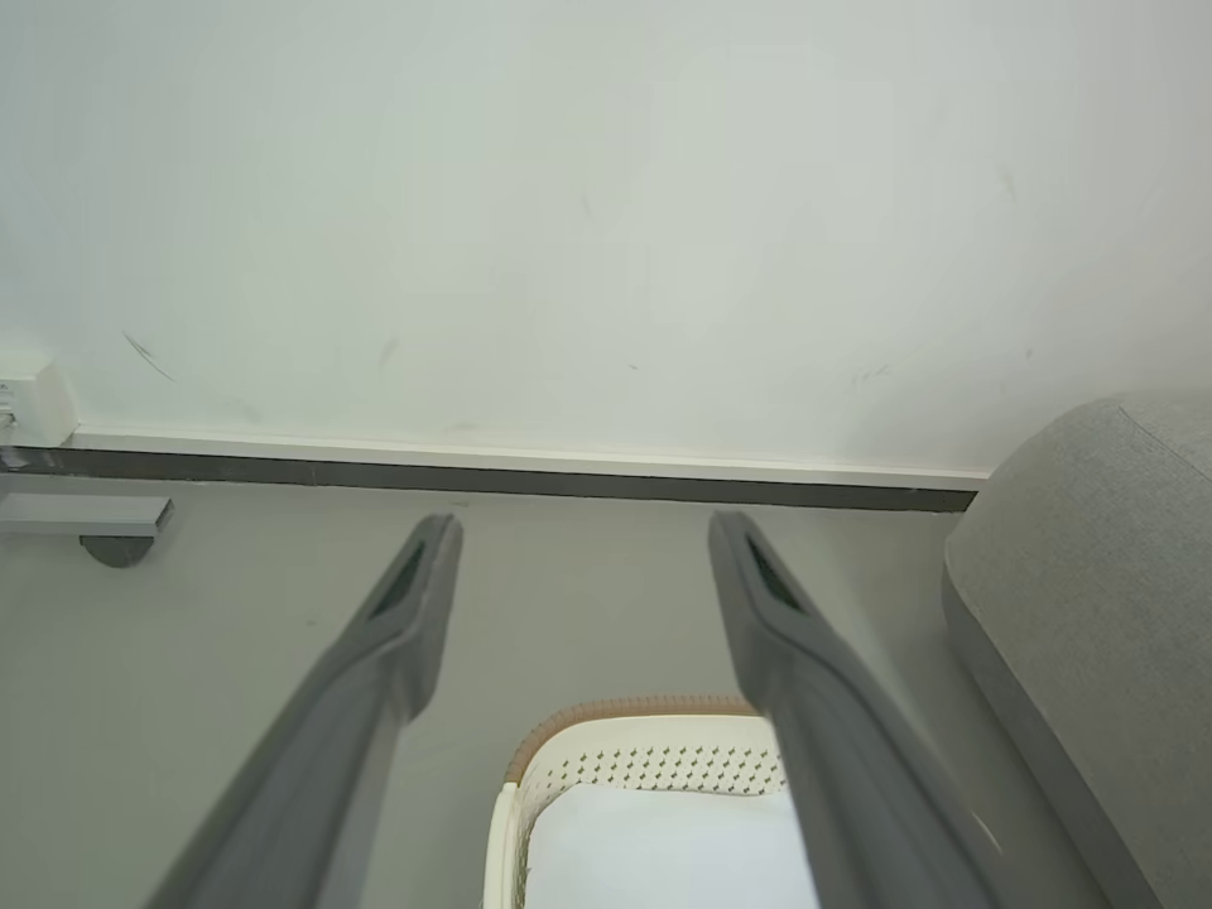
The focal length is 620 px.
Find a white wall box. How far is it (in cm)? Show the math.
Pixel: (13, 402)
Opposite edges: (11, 444), (16, 350)
Size in the image = sqrt((16 - 11)**2 + (444 - 350)**2) = 94 px
Actual size ~ 10.8 cm
Distance from the camera = focal length * actual size / size in the image = 620 * 10.8 / 94 = 71.2 cm
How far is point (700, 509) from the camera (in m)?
0.860
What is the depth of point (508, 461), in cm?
79.9
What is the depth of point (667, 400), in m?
0.769
